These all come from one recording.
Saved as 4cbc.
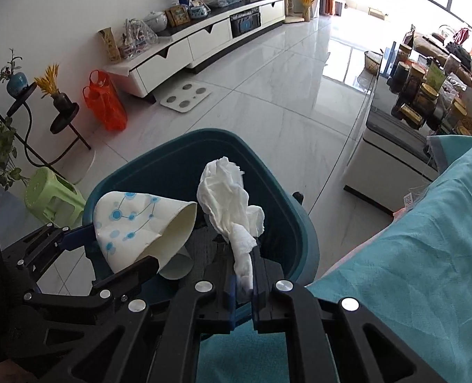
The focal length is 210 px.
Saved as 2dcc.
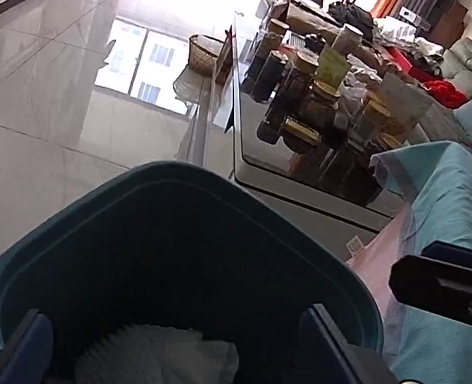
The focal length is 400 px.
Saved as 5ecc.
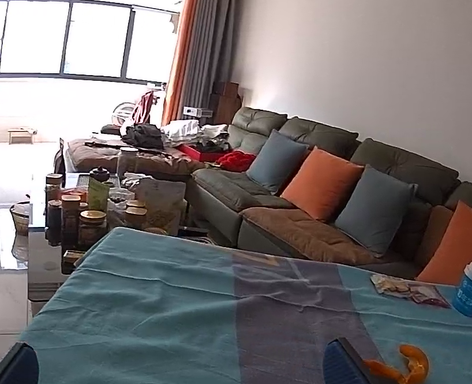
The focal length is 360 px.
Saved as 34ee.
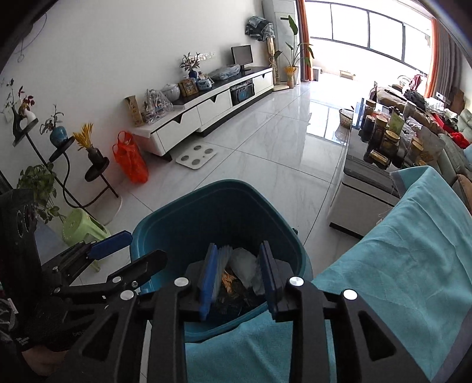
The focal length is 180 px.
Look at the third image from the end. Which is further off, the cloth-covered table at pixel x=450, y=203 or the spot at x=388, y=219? The spot at x=388, y=219
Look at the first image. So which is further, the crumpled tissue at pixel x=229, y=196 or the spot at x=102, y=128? The spot at x=102, y=128
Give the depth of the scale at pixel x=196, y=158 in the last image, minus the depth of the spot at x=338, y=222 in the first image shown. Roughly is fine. 639 millimetres
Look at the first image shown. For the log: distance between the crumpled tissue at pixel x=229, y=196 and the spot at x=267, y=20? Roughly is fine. 2491 millimetres
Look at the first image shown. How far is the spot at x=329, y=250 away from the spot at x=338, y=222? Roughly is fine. 131 millimetres
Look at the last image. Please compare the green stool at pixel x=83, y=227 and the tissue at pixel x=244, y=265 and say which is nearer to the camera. The tissue
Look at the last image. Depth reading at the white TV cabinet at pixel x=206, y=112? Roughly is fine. 1562 millimetres
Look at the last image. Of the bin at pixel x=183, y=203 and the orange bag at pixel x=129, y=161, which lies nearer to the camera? The bin
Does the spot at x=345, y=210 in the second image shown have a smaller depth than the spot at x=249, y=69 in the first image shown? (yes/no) Yes
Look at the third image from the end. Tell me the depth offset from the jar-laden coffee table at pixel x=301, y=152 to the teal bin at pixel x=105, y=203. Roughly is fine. -753 millimetres
